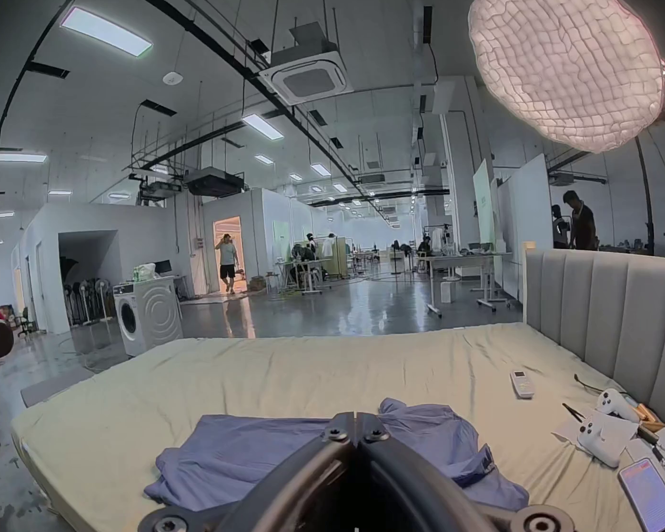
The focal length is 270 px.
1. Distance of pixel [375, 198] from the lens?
308.1 in.
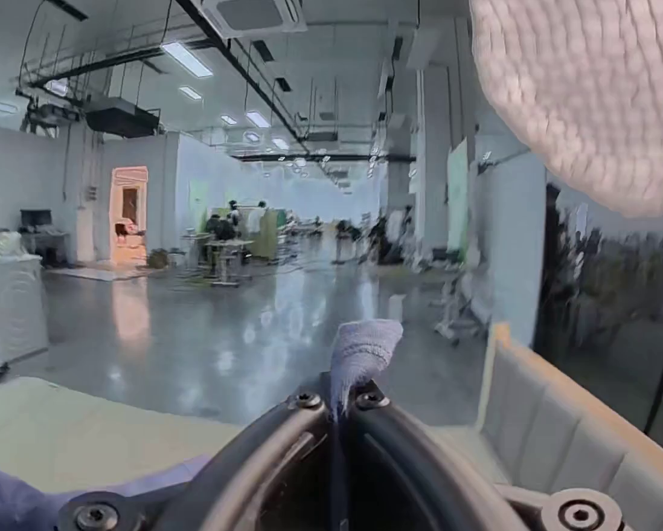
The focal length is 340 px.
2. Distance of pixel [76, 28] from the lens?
182.3 in.
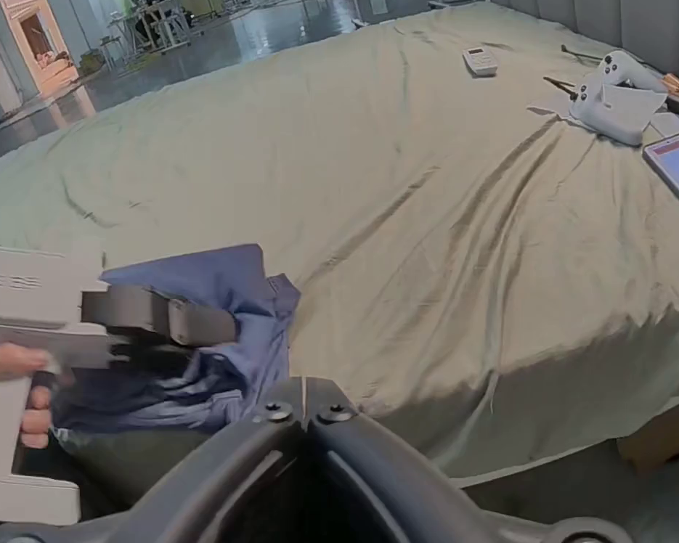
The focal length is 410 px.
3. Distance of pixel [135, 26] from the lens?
207.2 in.
